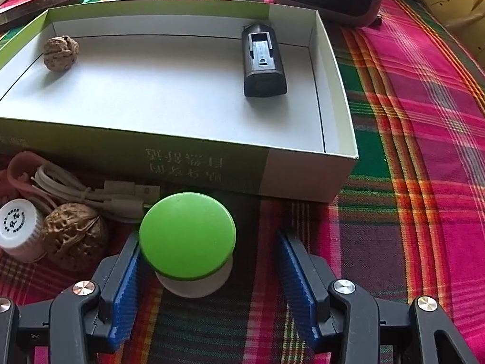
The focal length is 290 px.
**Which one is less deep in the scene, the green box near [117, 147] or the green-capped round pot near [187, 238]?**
Comparing the green box near [117, 147] with the green-capped round pot near [187, 238], the nearer to the camera is the green-capped round pot.

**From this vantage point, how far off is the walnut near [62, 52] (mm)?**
The walnut near [62, 52] lies at roughly 190 mm from the camera.

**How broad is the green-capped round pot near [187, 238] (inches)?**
The estimated width of the green-capped round pot near [187, 238] is 1.2 in.

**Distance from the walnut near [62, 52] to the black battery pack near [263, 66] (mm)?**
The segment joining the black battery pack near [263, 66] and the walnut near [62, 52] has a length of 146 mm.

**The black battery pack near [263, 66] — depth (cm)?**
The z-distance from the camera to the black battery pack near [263, 66] is 17.1 cm.

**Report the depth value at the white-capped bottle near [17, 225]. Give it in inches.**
The white-capped bottle near [17, 225] is at a depth of 4.3 in.

